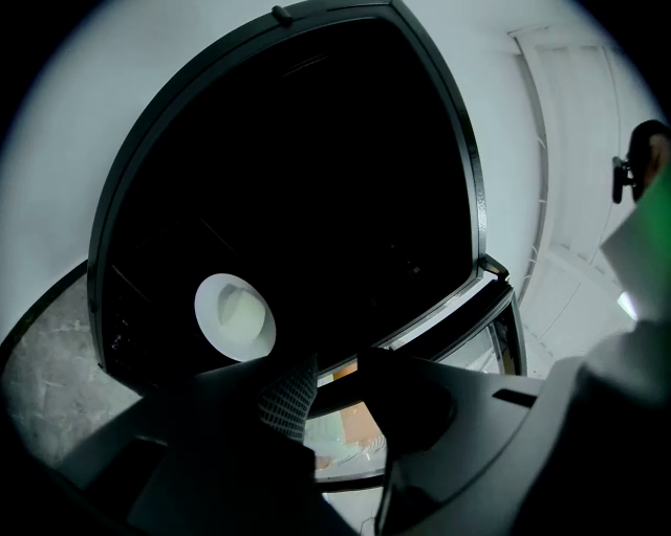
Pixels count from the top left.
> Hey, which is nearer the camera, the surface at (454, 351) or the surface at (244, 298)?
surface at (454, 351)
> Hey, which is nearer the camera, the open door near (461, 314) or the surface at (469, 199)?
surface at (469, 199)
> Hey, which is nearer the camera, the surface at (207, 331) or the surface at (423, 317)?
surface at (207, 331)
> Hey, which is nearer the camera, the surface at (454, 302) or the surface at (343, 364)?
surface at (454, 302)
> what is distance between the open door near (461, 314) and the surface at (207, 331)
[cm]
33.1
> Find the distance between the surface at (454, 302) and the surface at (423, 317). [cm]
5.1
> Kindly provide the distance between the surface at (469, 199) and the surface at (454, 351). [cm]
19.0
